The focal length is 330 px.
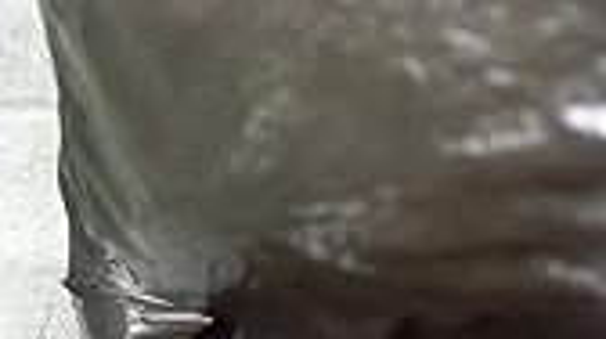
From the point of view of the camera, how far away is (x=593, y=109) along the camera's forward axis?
0.08 metres

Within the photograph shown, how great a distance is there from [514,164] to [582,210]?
2.4 centimetres

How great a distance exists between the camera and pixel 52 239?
18.0 cm

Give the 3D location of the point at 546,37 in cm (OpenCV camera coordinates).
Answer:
(6.5, -3.5, 8.8)

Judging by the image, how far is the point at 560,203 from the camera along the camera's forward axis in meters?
0.09

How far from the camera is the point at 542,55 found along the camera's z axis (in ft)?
0.28

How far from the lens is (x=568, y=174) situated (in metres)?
0.08

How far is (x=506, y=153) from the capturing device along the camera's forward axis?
0.273 feet

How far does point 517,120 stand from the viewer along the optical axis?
8.3 cm

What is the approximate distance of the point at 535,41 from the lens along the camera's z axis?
3.40 inches

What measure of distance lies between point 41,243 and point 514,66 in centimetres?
22.9

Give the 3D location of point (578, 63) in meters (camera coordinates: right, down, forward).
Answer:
(0.071, -0.027, 0.084)

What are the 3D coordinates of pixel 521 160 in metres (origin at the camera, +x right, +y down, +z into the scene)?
(0.057, -0.002, 0.086)

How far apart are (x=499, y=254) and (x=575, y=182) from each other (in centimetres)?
2.7

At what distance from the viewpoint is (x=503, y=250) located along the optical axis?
0.09 meters

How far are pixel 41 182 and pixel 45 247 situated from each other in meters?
0.04

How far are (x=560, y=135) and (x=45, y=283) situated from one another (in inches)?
9.56
